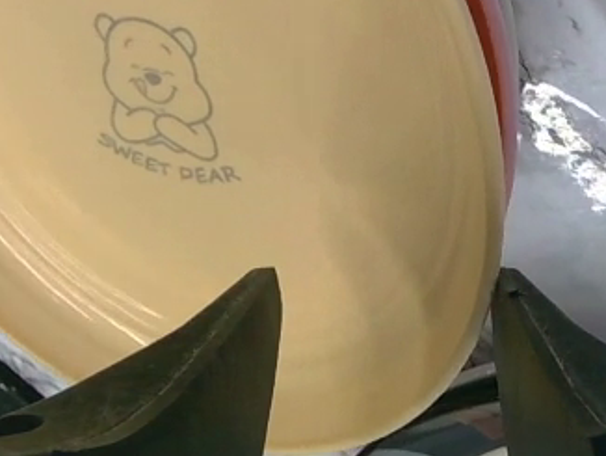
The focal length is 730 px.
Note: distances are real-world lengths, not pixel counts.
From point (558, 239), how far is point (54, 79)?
0.153 metres

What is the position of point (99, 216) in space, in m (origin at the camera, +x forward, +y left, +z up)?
(0.237, 0.062, 0.004)

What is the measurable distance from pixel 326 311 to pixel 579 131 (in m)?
0.086

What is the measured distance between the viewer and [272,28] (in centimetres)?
17.3

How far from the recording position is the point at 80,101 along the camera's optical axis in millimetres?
215

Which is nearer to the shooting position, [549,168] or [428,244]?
[428,244]

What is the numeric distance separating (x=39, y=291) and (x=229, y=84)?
103mm

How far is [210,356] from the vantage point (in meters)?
0.104

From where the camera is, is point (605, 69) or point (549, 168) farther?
point (549, 168)

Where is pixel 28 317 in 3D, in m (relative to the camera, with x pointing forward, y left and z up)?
(0.248, 0.086, -0.028)

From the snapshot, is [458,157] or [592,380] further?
[458,157]

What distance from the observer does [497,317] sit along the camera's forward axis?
142 millimetres

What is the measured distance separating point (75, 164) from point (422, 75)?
0.123 metres

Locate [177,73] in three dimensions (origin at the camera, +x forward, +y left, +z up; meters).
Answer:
(0.195, 0.032, 0.040)

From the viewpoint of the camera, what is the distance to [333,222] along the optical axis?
196 mm

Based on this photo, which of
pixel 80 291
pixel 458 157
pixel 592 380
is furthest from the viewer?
pixel 80 291

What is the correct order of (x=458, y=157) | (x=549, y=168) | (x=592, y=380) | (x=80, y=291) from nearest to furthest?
1. (x=592, y=380)
2. (x=458, y=157)
3. (x=549, y=168)
4. (x=80, y=291)

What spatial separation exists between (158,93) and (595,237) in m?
0.131

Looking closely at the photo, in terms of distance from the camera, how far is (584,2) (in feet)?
0.561

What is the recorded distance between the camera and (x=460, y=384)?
8.72 inches

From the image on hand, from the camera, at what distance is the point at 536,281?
0.741 ft

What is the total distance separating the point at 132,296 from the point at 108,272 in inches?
0.43

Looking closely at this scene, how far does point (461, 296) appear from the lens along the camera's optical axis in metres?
0.163
